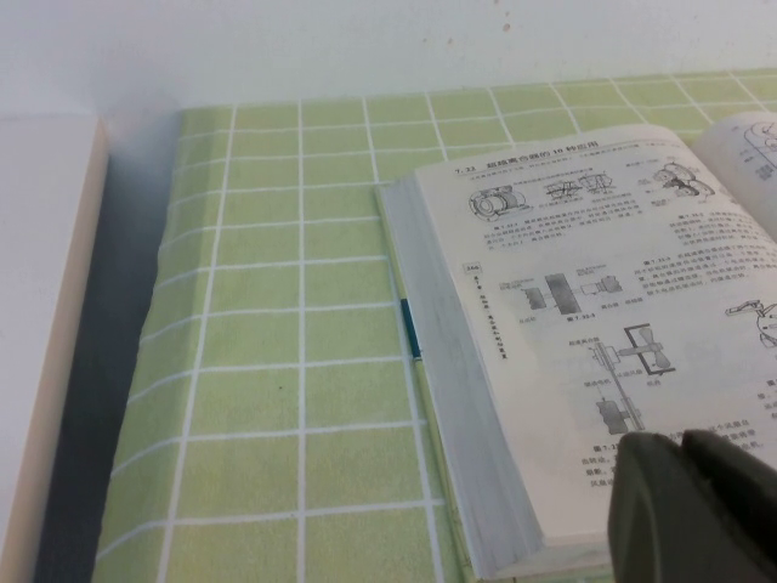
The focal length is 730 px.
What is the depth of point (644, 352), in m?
0.317
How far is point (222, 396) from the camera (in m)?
0.337
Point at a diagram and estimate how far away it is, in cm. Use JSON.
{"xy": [489, 205], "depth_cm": 42.2}
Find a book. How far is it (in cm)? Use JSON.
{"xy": [586, 276], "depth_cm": 36.1}
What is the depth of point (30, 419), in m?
0.336
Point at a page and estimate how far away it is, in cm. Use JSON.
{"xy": [737, 148], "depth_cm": 44.5}
